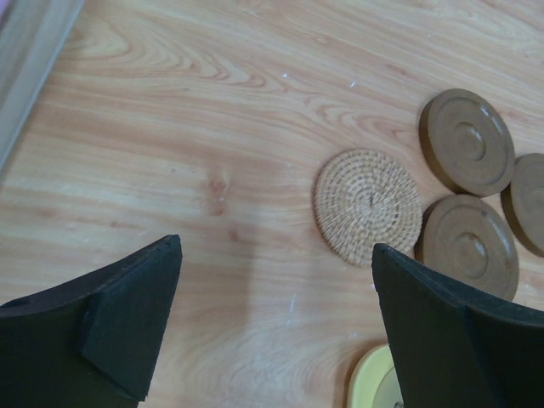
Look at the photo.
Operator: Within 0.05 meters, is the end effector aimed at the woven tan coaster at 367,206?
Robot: Nope
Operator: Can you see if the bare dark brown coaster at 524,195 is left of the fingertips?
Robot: Nope
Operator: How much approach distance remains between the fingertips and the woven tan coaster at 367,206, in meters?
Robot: 0.094 meters
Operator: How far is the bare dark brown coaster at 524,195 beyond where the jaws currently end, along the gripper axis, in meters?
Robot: 0.143 meters
